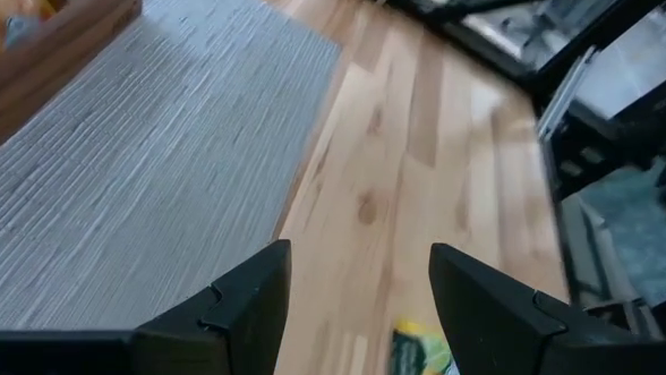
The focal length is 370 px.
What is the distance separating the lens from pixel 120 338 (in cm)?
3.5

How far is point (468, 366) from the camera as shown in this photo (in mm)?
83

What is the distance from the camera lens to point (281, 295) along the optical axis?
9.1 centimetres

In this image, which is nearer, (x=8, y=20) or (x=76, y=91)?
(x=8, y=20)

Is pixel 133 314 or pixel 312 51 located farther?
pixel 312 51

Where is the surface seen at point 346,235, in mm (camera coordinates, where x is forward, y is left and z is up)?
(311, -11, -41)

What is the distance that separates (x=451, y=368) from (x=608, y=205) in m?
2.818

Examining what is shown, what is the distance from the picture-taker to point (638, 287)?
2.025 meters

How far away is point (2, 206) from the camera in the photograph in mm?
212

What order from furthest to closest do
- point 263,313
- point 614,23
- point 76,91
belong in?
point 614,23 > point 76,91 > point 263,313

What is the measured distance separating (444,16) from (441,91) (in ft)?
0.526

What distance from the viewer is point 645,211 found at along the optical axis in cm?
219.9

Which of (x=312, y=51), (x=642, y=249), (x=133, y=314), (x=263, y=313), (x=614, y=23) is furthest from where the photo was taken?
(x=642, y=249)

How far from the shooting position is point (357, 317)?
27.4 cm

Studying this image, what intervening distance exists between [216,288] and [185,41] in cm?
34.1

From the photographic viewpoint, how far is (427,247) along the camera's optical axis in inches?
13.56

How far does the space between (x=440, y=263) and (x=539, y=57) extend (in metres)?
0.679

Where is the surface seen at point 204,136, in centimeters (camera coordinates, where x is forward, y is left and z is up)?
(30.2, 10.5, 4.2)

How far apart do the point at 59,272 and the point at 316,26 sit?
0.386m

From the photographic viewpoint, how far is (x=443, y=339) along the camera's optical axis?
29.6cm

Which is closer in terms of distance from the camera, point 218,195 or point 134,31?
point 218,195

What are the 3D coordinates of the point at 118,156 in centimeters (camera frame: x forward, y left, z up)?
(26.0, 15.2, 2.2)

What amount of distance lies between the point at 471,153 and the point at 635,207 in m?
2.495
